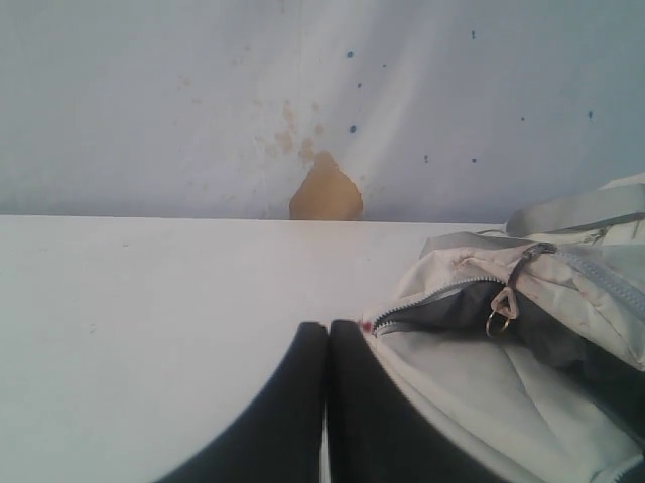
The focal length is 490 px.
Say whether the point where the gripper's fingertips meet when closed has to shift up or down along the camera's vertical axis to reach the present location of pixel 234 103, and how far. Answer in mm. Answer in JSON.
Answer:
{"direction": "up", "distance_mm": 202}

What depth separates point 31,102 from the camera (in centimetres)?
71.9

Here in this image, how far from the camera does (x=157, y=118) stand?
0.736m

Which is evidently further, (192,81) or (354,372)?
(192,81)

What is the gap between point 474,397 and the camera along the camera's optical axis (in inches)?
14.37

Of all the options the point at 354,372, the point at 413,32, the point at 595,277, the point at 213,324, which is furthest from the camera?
the point at 413,32

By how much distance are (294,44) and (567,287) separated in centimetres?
49.6

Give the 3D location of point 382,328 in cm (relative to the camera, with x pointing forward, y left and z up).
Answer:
(44.9, -5.6, -9.9)

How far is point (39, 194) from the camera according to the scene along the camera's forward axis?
787 millimetres

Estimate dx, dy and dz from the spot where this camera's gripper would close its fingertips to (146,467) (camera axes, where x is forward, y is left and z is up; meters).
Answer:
(0.217, 0.118, -0.135)

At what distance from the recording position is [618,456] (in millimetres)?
308

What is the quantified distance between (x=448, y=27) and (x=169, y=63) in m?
0.391

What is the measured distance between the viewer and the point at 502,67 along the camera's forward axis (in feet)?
2.333

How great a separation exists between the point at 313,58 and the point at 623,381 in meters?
0.542

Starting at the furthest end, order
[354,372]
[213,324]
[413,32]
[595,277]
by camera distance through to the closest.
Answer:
[413,32] > [213,324] > [595,277] > [354,372]

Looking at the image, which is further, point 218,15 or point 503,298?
point 218,15

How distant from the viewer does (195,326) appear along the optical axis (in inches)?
19.40

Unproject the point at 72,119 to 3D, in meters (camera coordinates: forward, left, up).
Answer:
(0.733, 0.364, 0.147)

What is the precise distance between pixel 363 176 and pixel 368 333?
37.2 centimetres

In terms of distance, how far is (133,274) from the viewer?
1.942 ft

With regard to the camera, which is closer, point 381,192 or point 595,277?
point 595,277

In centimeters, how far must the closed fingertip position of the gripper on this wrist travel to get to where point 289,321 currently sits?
39.2

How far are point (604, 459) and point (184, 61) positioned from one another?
0.652m

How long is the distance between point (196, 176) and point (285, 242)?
0.646 ft

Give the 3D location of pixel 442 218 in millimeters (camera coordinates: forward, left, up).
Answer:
(822, -202, 1)

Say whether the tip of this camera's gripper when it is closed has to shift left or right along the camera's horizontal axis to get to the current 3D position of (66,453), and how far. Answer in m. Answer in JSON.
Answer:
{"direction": "left", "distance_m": 0.177}

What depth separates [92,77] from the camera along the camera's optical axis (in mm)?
707
